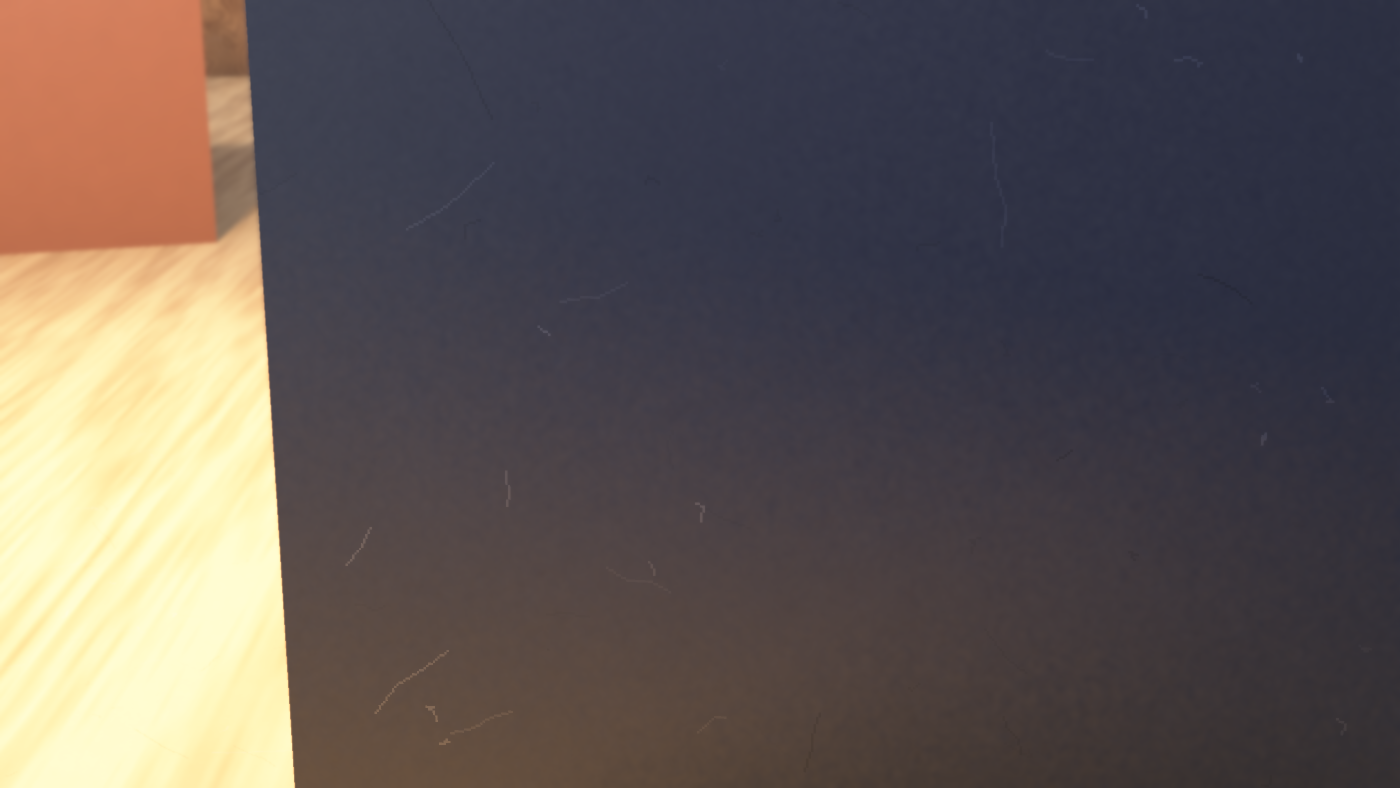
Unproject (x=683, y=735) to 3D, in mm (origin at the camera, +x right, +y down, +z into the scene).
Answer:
(-2, 48, 280)

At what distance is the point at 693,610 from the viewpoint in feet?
0.903

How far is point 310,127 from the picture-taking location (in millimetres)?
267

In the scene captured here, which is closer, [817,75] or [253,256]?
[817,75]

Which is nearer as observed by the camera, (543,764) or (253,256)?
(543,764)

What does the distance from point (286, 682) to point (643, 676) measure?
0.428 ft

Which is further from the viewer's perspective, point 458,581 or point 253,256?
point 253,256

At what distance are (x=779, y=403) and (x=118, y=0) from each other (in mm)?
652

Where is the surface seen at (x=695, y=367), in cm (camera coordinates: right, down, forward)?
(-0.1, -0.4, 26.7)

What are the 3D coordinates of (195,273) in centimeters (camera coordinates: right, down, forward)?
(-20.5, -4.9, 80.6)

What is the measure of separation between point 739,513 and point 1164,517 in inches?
2.23

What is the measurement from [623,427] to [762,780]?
54 millimetres

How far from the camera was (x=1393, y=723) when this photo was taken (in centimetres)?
26.3

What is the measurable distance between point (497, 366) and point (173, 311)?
49.1 cm

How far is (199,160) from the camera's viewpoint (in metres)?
0.867

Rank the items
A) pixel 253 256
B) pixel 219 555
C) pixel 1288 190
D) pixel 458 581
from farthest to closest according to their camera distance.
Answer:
pixel 253 256 > pixel 219 555 > pixel 458 581 > pixel 1288 190

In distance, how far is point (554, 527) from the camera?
276mm

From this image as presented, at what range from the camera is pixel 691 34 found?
25.6 centimetres

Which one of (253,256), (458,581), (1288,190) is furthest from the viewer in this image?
(253,256)

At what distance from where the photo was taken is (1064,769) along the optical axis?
0.272m

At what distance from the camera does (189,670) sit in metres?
0.392

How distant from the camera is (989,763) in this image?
0.274m

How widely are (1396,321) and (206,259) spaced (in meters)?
0.659
